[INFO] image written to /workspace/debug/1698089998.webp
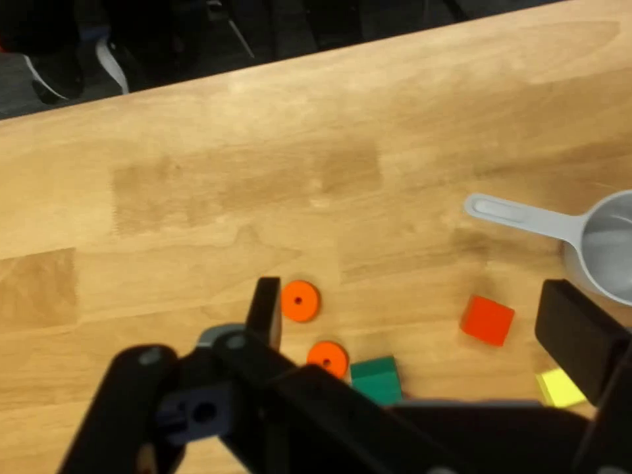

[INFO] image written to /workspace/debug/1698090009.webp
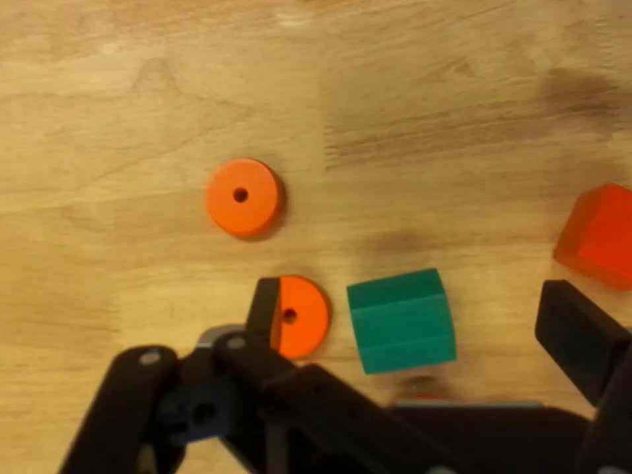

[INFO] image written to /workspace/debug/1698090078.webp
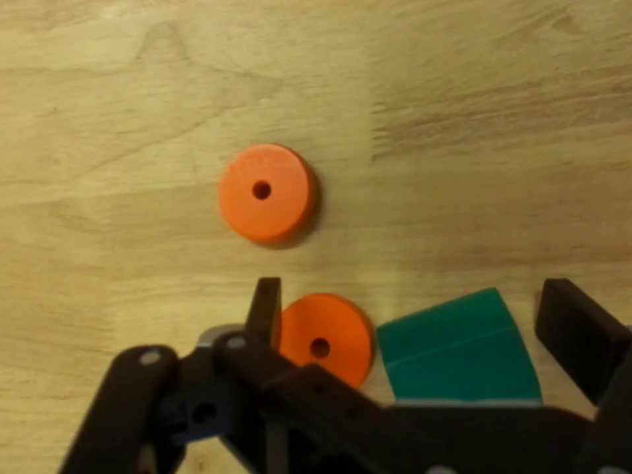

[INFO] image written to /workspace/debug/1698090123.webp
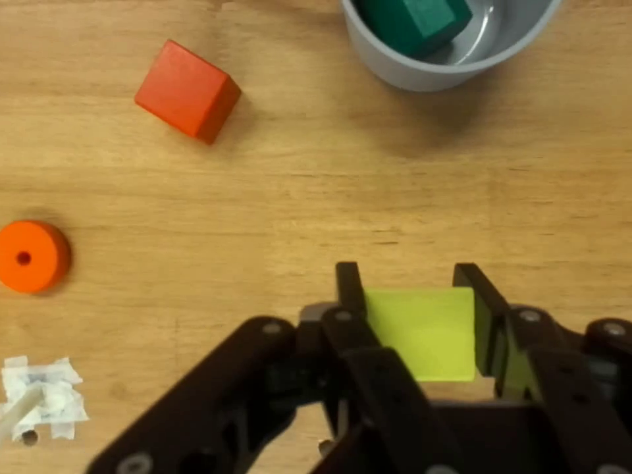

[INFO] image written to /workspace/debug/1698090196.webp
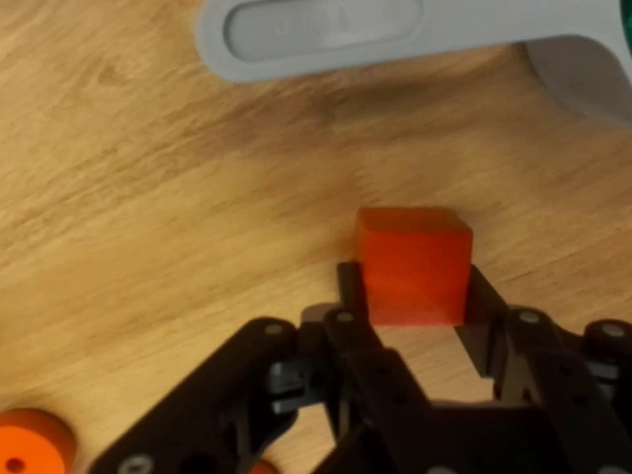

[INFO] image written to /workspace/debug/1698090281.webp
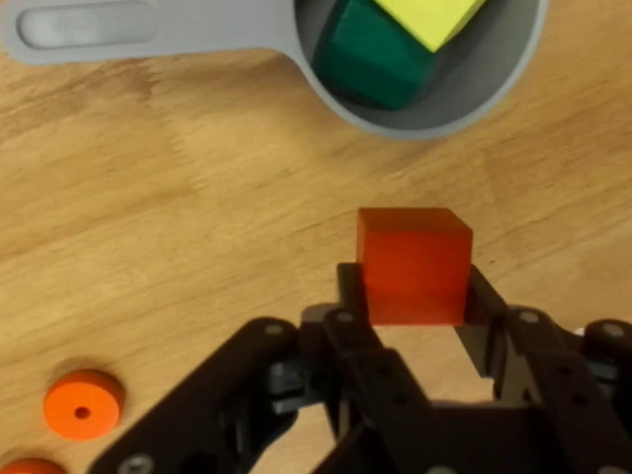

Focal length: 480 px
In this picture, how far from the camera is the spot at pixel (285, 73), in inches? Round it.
8

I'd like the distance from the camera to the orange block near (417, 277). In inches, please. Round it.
6

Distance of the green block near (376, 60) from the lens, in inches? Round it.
7

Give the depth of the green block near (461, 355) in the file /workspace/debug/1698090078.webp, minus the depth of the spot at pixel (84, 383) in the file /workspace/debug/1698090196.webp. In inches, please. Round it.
-2

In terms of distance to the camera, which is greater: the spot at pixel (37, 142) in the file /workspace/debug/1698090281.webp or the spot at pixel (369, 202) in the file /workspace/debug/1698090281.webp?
spot at pixel (369, 202) in the file /workspace/debug/1698090281.webp

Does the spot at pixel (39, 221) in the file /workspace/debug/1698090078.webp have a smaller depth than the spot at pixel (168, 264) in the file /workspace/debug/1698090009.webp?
yes

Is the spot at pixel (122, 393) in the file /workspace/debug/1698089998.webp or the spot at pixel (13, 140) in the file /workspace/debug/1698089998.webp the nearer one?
spot at pixel (122, 393) in the file /workspace/debug/1698089998.webp

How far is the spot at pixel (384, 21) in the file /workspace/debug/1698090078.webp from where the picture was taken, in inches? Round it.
7

